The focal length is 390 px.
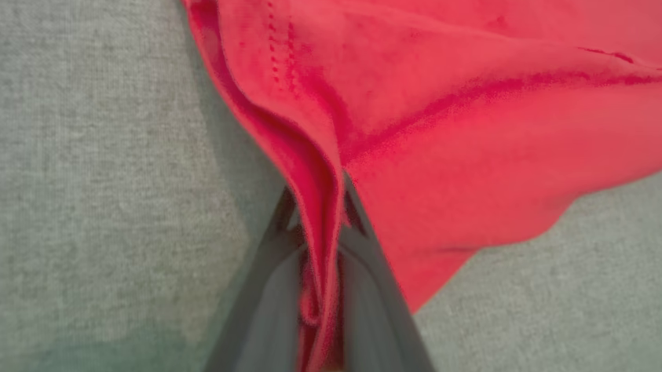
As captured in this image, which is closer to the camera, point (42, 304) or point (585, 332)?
point (42, 304)

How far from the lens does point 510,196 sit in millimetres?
140

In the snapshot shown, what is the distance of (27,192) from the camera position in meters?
0.082

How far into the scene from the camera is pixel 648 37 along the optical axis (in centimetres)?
23.0

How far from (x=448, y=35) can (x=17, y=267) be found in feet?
0.468

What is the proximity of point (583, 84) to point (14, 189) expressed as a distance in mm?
223

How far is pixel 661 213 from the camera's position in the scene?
18.1cm

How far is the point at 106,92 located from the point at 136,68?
11 millimetres

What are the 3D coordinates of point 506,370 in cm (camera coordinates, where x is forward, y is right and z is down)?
(12.6, 5.5, 5.8)

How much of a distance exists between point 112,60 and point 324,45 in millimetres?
59

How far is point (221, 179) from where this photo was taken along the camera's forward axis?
0.101 metres

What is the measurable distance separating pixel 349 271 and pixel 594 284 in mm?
124

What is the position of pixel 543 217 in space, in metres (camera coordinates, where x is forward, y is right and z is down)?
(0.147, 0.079, 0.012)

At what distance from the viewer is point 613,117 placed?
17.9cm

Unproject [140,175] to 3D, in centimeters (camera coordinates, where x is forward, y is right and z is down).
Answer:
(9.3, -4.8, -0.3)

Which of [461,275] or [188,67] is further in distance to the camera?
[461,275]

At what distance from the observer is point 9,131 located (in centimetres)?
8.4

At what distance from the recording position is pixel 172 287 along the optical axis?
3.57 inches

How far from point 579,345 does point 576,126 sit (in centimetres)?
8.6

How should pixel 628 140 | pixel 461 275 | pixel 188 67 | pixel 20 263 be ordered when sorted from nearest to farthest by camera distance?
pixel 20 263 → pixel 188 67 → pixel 461 275 → pixel 628 140

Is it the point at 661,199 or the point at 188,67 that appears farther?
the point at 661,199

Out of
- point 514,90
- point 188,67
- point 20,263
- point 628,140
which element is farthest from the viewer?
point 628,140

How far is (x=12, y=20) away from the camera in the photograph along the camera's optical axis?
3.53 inches
